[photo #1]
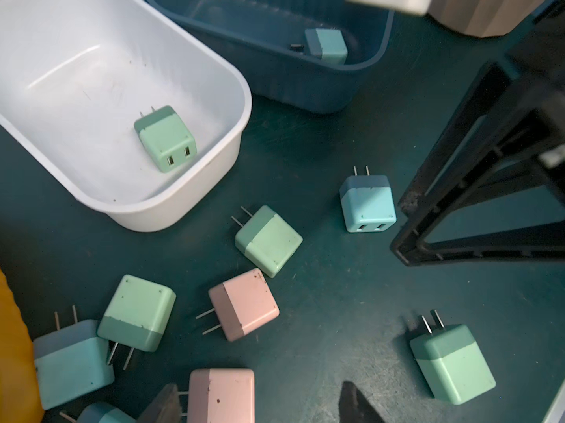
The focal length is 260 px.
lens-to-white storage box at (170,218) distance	21.1 cm
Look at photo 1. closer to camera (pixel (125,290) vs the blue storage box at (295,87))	Pixel (125,290)
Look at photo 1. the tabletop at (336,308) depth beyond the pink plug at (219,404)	6.1 cm
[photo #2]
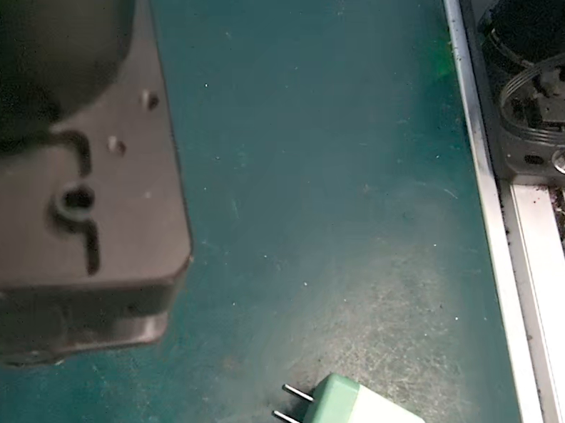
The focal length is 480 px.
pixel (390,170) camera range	30.7 cm
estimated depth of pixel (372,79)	33.8 cm
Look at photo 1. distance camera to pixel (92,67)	28.2 cm
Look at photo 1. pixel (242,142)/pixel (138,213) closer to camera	Pixel (138,213)
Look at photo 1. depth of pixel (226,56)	27.0 cm
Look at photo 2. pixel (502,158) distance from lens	31.1 cm
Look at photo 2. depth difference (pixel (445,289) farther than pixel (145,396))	6.1 cm
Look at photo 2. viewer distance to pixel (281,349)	24.2 cm
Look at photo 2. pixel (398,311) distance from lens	26.5 cm
